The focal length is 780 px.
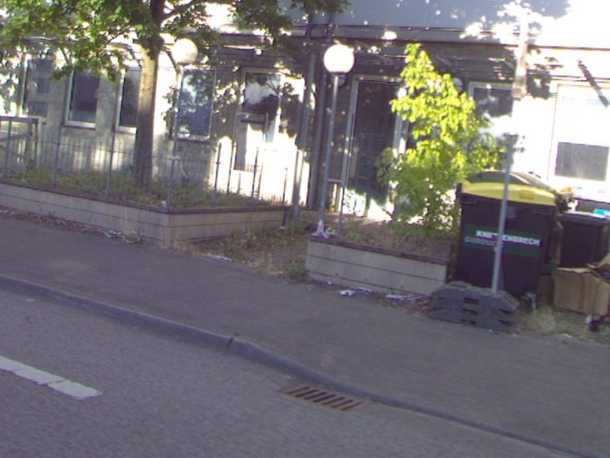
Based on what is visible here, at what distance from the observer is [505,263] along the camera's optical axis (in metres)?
8.43

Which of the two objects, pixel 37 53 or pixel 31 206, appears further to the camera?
pixel 37 53

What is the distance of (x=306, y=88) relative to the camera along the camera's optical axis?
15843 mm

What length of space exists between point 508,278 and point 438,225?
95.6 inches

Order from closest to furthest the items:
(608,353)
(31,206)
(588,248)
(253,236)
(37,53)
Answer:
1. (608,353)
2. (588,248)
3. (31,206)
4. (253,236)
5. (37,53)

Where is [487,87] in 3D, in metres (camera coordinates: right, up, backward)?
(3.31, 2.52, -14.48)

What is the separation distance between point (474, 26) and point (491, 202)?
662 cm

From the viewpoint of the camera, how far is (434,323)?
8.08 metres

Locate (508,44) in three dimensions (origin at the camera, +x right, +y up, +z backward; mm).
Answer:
(3623, 3203, -14128)

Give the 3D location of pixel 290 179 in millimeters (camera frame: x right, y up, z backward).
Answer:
(-321, 988, -15983)

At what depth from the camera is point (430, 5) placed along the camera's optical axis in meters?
14.8

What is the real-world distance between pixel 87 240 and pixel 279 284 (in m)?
2.99

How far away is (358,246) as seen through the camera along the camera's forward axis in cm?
913

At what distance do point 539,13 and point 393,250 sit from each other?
6.46 m

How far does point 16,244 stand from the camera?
30.9 feet

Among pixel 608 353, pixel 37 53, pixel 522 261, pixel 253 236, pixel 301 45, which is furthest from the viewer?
pixel 37 53

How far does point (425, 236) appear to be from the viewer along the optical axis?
36.3 feet

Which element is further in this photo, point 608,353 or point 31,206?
point 31,206

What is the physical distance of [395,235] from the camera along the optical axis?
33.1 feet

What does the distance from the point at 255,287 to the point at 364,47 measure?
5911 millimetres

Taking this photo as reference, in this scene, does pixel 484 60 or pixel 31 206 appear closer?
pixel 31 206

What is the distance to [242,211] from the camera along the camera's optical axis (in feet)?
40.2

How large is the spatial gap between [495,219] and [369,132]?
8915mm
